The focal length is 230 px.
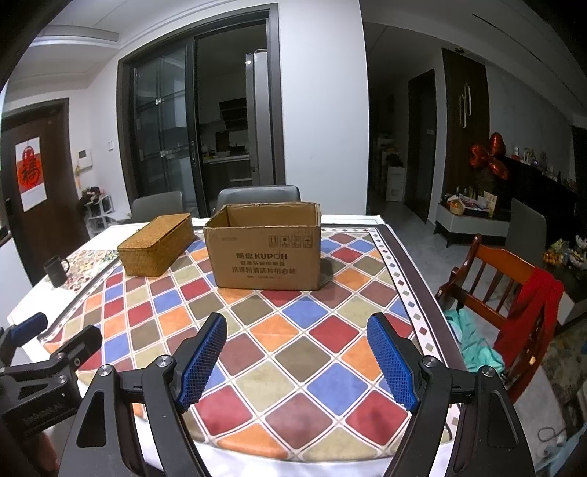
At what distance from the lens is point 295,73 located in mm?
1170

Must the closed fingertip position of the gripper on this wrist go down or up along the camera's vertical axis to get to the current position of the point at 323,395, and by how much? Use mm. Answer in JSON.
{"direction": "down", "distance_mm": 162}

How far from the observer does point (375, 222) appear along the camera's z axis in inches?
31.67

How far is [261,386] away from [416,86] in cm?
378.6

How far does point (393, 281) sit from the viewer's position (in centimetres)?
48.7

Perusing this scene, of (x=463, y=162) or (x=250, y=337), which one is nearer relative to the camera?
(x=250, y=337)

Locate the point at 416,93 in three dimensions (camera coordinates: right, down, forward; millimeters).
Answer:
(1773, -2365, 2390)

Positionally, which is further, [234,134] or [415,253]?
[234,134]

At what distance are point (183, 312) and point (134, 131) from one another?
209.5cm

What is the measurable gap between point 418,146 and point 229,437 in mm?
3641

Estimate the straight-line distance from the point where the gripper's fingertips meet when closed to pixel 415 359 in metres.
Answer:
0.071

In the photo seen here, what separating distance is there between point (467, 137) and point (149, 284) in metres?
2.926

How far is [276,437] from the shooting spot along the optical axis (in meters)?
0.214

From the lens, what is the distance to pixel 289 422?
0.233m

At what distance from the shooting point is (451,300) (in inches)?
23.16

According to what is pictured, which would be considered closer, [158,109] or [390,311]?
[390,311]

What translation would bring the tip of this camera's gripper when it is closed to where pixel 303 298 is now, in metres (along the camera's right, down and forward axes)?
(0.014, 0.057, 0.327)

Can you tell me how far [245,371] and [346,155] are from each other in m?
1.480

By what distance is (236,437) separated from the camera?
21.0cm

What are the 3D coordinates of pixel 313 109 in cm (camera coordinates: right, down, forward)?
(11.2, -96.0, 129.5)

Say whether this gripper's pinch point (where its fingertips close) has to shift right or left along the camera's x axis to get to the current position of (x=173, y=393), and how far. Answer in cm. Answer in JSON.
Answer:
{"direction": "left", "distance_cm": 4.5}

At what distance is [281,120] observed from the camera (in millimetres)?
1352

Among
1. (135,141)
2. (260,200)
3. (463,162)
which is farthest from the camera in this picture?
(463,162)

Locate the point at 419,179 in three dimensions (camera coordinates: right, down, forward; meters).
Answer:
(1.776, -1.055, 2.824)

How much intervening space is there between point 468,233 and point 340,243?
7.330 ft

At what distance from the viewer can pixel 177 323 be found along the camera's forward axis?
0.391m

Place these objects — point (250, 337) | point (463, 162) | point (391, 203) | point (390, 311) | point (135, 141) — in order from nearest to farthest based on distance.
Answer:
point (250, 337) < point (390, 311) < point (135, 141) < point (463, 162) < point (391, 203)
